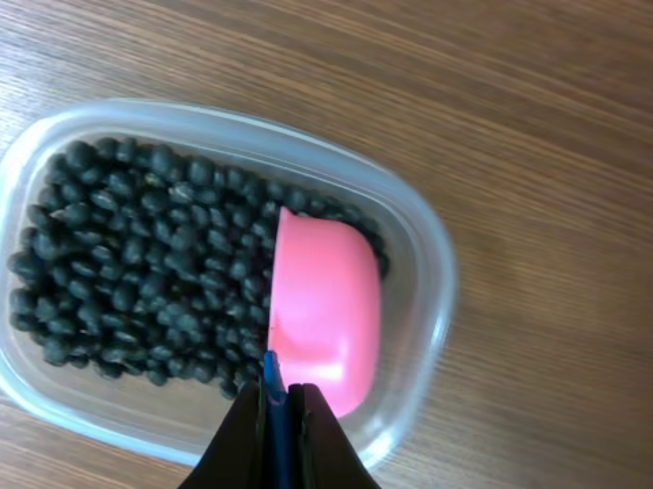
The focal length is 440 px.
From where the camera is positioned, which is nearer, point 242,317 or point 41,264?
point 41,264

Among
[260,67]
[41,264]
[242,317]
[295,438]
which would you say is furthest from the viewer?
[260,67]

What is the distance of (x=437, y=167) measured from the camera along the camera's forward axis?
222mm

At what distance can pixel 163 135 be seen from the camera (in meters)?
0.143

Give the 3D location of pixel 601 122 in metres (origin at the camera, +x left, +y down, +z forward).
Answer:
(-0.133, -0.059, 0.227)

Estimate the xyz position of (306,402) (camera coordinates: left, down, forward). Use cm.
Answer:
(0.4, 2.9, 8.0)

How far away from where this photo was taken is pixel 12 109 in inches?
7.81

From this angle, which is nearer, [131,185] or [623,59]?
[131,185]

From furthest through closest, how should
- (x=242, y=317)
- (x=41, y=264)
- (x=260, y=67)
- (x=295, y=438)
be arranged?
1. (x=260, y=67)
2. (x=242, y=317)
3. (x=41, y=264)
4. (x=295, y=438)

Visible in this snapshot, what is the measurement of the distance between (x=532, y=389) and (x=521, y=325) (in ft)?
0.117

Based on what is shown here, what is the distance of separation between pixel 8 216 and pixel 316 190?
0.356ft

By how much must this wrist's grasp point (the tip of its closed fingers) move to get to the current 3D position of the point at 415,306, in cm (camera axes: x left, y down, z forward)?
(-4.1, -1.3, 6.5)

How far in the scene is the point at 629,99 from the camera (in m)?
0.226

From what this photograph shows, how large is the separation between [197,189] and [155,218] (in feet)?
0.062

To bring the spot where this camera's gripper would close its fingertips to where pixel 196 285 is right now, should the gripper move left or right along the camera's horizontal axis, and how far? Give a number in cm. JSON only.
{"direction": "left", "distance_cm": 4.1}

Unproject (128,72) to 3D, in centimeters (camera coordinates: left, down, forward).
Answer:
(9.5, -8.2, 20.2)

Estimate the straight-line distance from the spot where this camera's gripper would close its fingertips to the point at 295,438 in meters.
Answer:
0.018

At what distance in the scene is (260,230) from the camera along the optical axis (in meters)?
0.164

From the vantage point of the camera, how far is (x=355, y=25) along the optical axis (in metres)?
0.209

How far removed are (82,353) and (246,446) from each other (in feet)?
0.412

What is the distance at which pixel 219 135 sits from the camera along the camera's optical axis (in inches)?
5.52

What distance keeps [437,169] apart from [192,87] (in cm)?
12.5

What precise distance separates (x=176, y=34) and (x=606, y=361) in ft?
0.894

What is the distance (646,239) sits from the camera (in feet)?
0.776

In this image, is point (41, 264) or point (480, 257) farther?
point (480, 257)

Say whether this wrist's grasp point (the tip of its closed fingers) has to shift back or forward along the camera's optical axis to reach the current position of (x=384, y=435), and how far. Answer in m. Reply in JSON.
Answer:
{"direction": "forward", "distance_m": 0.063}

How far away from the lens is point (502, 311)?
235 mm
